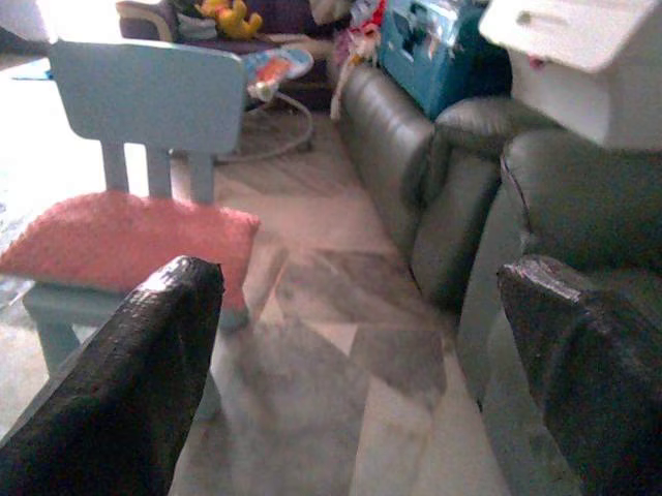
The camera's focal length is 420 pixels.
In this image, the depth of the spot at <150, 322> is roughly 6.8 cm.
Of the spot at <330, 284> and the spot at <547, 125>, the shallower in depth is the spot at <547, 125>.
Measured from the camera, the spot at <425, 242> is 103.9 cm away.
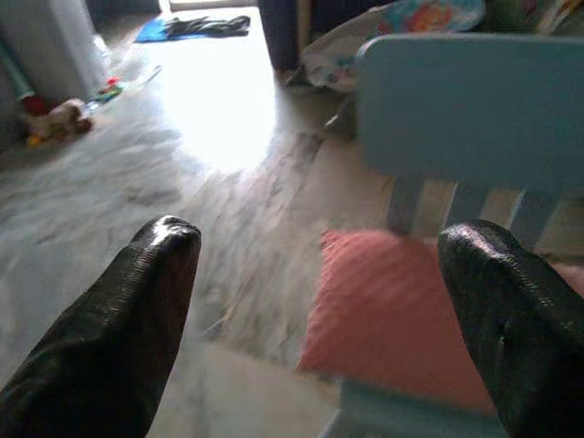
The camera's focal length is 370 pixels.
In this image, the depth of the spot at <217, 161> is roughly 126.1 cm.
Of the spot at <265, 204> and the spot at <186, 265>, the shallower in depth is the spot at <186, 265>.
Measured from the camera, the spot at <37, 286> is 93.8 cm away.
